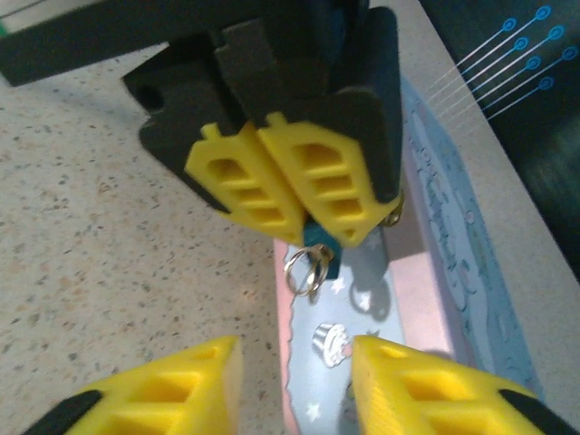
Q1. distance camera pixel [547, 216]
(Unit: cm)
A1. 53.4 cm

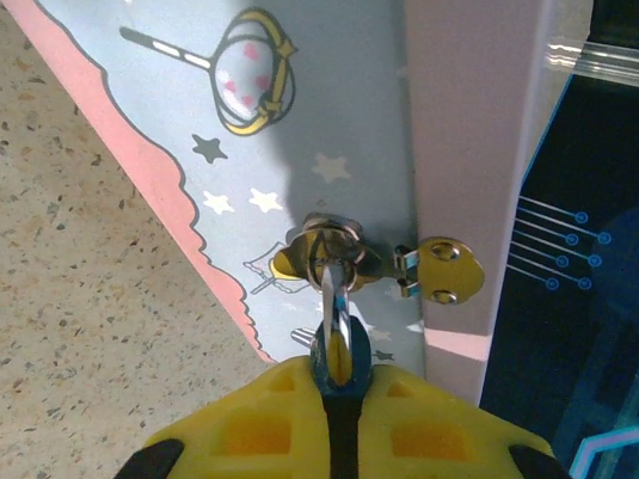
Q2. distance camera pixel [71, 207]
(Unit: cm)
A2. 13.5 cm

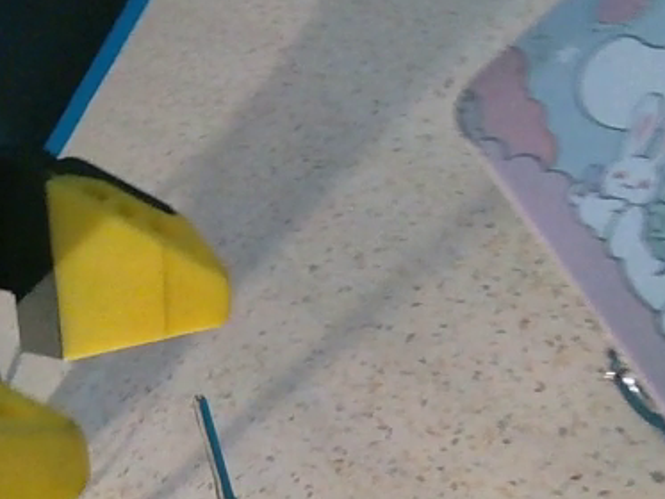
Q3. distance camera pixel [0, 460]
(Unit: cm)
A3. 10.6 cm

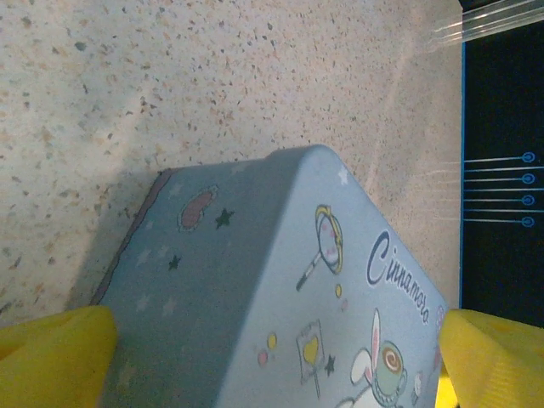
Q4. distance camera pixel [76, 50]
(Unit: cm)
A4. 11.4 cm

